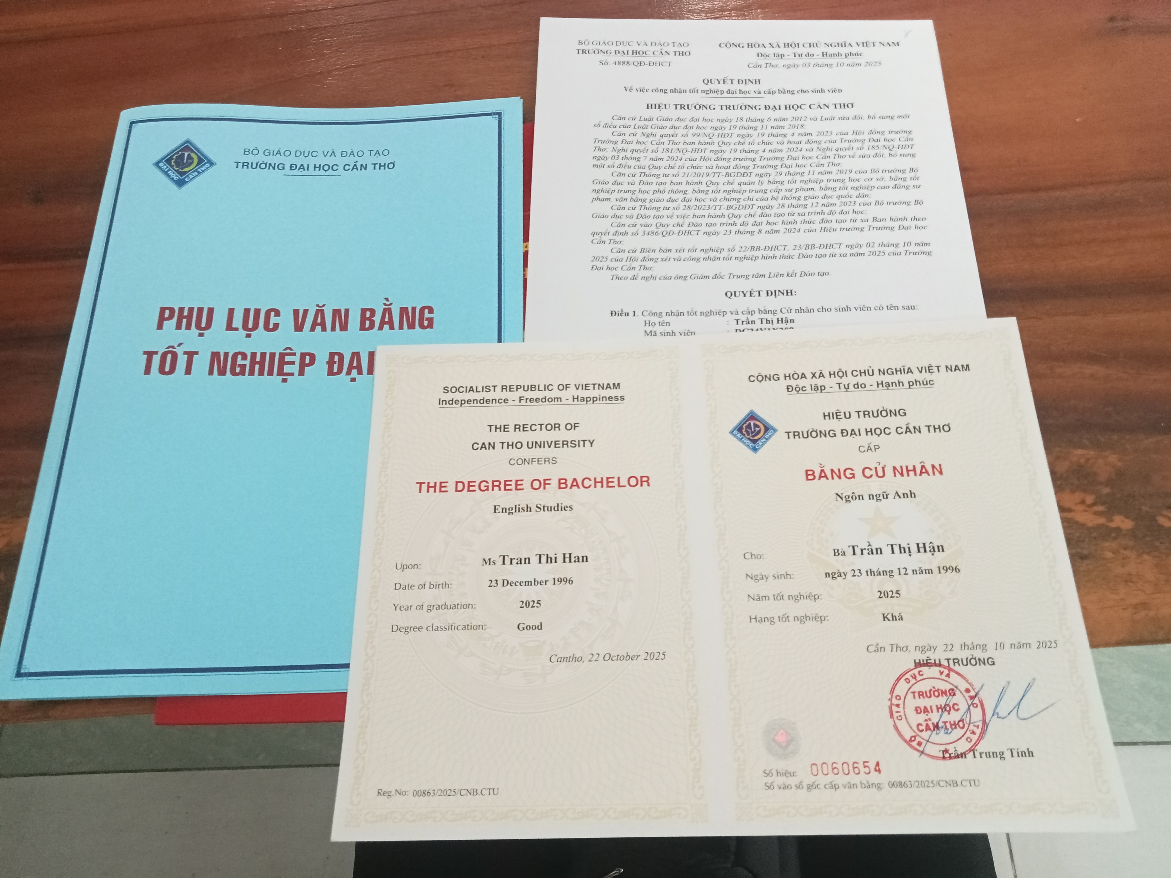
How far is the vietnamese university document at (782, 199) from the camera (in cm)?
44.7
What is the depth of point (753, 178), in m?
0.45
